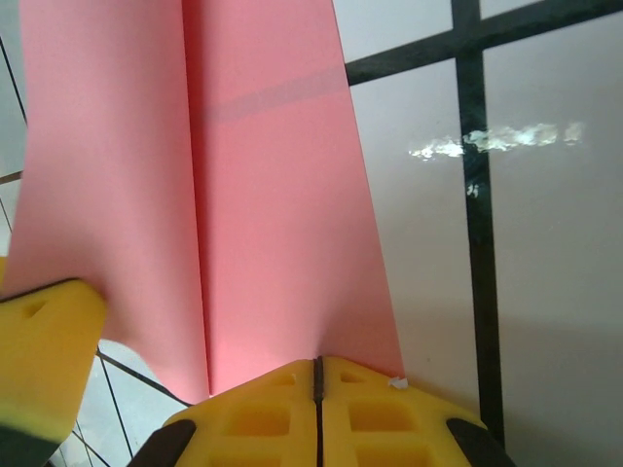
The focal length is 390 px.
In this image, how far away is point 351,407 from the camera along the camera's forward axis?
0.225 feet

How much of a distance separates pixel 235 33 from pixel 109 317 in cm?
9.6

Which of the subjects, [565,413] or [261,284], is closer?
[565,413]

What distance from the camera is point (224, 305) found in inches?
4.41

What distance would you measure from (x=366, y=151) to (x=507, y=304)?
35mm

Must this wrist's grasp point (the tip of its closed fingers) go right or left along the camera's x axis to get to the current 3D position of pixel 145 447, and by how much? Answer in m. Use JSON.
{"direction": "left", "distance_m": 0.027}

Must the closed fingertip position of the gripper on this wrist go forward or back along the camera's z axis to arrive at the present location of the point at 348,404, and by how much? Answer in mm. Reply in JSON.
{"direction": "back", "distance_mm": 25}

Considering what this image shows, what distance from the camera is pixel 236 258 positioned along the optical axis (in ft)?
0.34

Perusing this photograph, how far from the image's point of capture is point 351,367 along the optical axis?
83 millimetres

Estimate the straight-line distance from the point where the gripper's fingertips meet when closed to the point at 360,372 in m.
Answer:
0.02

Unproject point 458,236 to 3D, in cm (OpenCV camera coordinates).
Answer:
(2.4, 0.0, 6.4)

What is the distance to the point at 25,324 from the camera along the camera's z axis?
0.315 feet

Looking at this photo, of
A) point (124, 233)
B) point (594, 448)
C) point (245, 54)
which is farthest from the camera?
point (124, 233)

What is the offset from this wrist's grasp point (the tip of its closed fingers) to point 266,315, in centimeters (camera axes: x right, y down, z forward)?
(-1.4, -1.4, 0.8)

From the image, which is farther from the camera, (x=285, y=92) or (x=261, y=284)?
(x=261, y=284)

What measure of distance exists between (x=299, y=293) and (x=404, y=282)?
1.09 inches

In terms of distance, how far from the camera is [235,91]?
86 millimetres

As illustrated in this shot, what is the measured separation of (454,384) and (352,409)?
20mm

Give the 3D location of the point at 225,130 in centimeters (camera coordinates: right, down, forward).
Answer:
(-2.0, -2.5, 9.1)

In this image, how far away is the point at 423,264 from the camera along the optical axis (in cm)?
6.9

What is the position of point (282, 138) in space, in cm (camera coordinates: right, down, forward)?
(-0.6, -2.1, 8.2)

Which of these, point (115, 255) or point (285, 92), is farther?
point (115, 255)

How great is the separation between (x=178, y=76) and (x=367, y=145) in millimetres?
51

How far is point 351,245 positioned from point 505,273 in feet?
0.09

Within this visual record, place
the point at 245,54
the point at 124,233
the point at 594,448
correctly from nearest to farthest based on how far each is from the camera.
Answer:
the point at 594,448
the point at 245,54
the point at 124,233

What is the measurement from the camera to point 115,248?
11.1cm

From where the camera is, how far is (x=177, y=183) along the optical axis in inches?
3.95
